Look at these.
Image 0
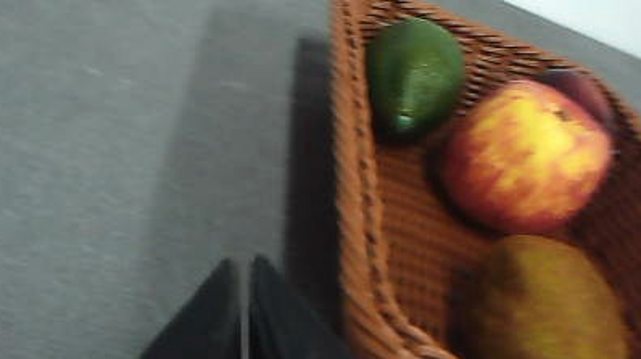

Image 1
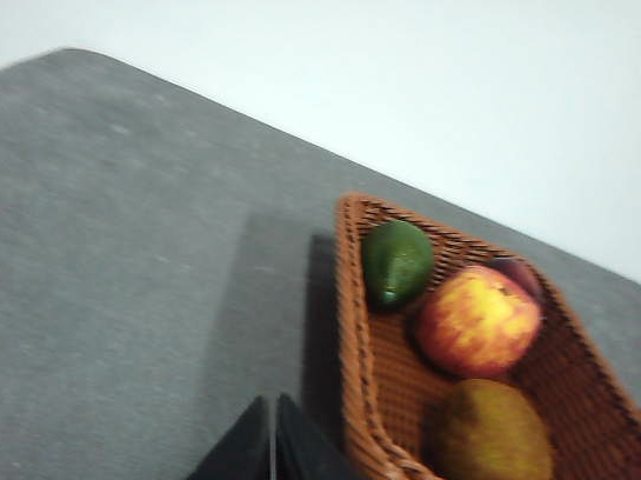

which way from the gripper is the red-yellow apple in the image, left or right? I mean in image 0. right
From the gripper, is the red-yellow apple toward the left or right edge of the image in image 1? right
